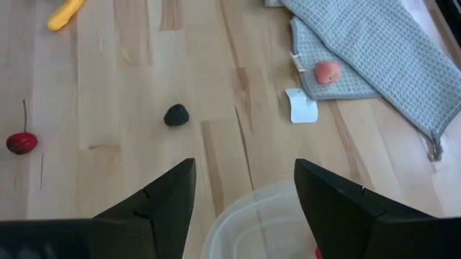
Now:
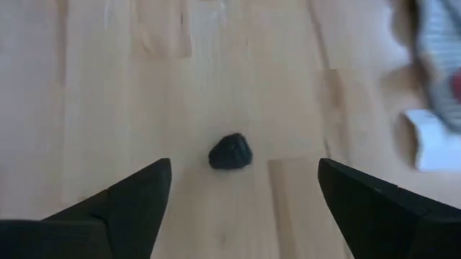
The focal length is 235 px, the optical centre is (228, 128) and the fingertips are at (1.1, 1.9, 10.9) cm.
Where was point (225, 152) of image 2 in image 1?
[172, 114]
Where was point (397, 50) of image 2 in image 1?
[281, 54]
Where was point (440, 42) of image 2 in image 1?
[306, 48]
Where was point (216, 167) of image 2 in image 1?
[168, 124]
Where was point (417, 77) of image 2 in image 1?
[293, 69]
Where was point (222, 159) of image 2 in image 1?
[171, 119]
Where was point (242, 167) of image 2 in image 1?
[183, 123]
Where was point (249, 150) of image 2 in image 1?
[187, 112]
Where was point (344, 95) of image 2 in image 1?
[248, 82]
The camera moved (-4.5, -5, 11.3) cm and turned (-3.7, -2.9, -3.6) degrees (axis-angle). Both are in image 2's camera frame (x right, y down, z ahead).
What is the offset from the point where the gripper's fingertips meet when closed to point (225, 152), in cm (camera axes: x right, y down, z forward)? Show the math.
Same point in image 1: (172, 114)
Lens distortion: small
Without the rotation = (172, 114) rotated by (3.7, 2.9, 3.6) degrees = (186, 96)
Disparity in y = 96 - 152 = -56 px
Pixels from centre = 96 - 128 = -32 px
Depth = (focal length * move down - pixels from centre * move ahead) / disparity = (235 * (-5) - (-32) * 11.3) / (-56) = (-1175 - (-361.6)) / (-56) = -813.4 / (-56) = 14.5 cm
Right of the camera = (x - centre x) * depth / focal length = (225 - 228) * 14.5 / 235 = -0.2 cm
Down from the camera = (y - centre y) * depth / focal length = (152 - 128) * 14.5 / 235 = 1.5 cm
From the fingertips = (right, down, depth) - fingertips = (-0.2, 1.5, 14.5) - (1.1, 1.9, 10.9) = (-1.3, -0.4, 3.6) cm
Would closing now pinch that exact spot? no
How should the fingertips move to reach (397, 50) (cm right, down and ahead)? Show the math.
Same point in image 1: (281, 54)
Lens distortion: small
Without the rotation = (281, 54) rotated by (3.7, 2.9, 3.6) degrees = (300, 40)
Disparity in x = 300 - 397 = -97 px
Pixels from centre = 300 - 228 = 72 px
Depth = (focal length * move right - pixels from centre * move ahead) / disparity = (235 * (-4.5) - 72 * 11.3) / (-97) = (-1057.5 - 813.6) / (-97) = -1871.1 / (-97) = 19.3 cm
Right of the camera: about 14.1 cm
Down from the camera: about -6.5 cm
From the fingertips = (right, down, depth) - fingertips = (14.1, -6.5, 19.3) - (1.1, 1.9, 10.9) = (13.0, -8.4, 8.4) cm
Would closing now pinch that exact spot? no
